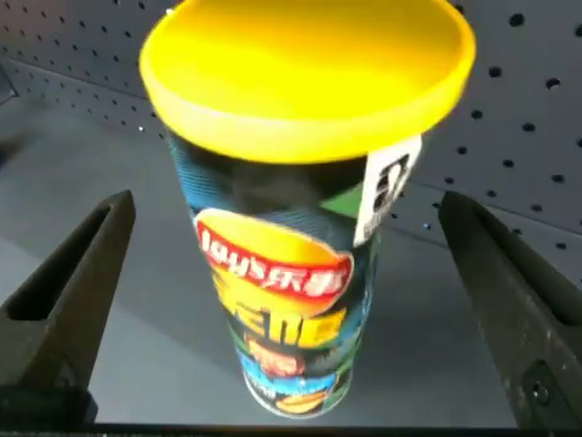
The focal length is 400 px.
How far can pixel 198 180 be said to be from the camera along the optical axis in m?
0.080

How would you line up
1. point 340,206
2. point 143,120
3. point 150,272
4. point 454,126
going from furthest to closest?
point 143,120, point 150,272, point 454,126, point 340,206

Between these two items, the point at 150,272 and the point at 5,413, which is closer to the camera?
the point at 5,413

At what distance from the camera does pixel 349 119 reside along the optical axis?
6.2 cm

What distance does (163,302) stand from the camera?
0.268m

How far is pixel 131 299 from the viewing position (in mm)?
269

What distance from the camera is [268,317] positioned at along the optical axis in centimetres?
11.8

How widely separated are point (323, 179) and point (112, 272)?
0.066 m

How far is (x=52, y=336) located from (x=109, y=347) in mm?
197

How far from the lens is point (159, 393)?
0.229 metres

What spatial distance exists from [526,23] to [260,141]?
179 millimetres

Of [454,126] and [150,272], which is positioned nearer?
[454,126]

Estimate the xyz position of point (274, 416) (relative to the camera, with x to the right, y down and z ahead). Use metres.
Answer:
(-0.009, 0.112, 0.223)

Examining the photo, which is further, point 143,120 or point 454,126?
point 143,120

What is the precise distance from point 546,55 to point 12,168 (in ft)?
1.367

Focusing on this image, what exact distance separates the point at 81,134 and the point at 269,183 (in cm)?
39.0

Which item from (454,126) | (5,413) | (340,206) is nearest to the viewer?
(5,413)

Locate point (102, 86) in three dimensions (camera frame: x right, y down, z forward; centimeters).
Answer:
(-17.7, -12.4, 36.2)

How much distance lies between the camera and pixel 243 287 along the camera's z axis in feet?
0.354

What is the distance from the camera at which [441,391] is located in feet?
0.769

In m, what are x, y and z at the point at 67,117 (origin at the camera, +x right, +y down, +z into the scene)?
(-0.241, -0.109, 0.411)

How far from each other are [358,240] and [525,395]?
1.83 inches

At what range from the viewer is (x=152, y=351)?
0.245 metres
